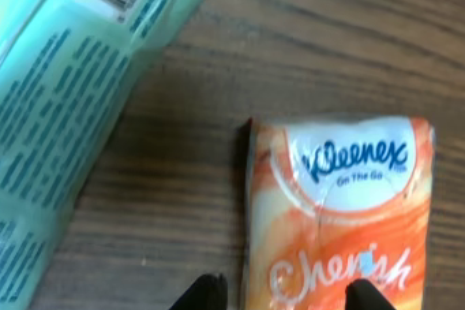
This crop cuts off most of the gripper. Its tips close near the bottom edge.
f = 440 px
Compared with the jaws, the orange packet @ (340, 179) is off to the right.
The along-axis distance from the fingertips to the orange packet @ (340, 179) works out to 0.031 meters.
